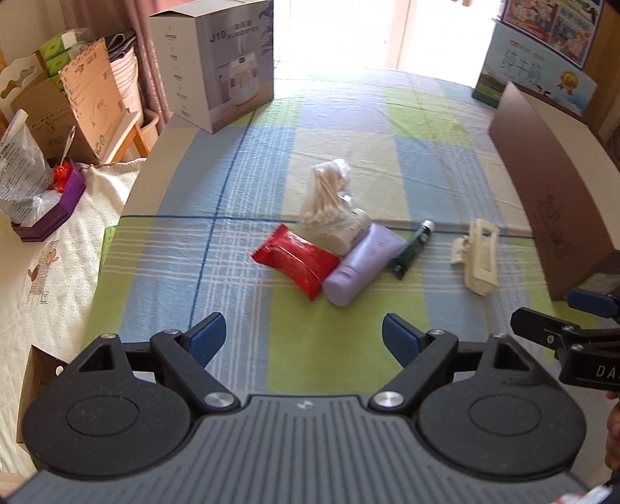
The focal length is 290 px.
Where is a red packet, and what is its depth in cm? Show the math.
Pixel: (287, 252)
Edge pixels: (267, 238), (324, 278)
Size in pixels = √((324 - 267)² + (278 - 238)²) = 70 px
Physical size ≈ 6.7 cm
Depth = focal length · physical size / size in pixels = 290 · 6.7 / 70 = 27.8 cm
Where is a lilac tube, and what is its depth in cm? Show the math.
Pixel: (379, 245)
Edge pixels: (348, 254), (374, 276)
Size in pixels = √((374 - 348)² + (276 - 254)²) = 34 px
Physical size ≈ 3.2 cm
Depth = focal length · physical size / size in pixels = 290 · 3.2 / 34 = 27.3 cm
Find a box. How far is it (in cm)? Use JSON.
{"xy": [214, 48], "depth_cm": 28.3}
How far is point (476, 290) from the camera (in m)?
0.260
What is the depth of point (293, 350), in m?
0.233
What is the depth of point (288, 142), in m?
0.378
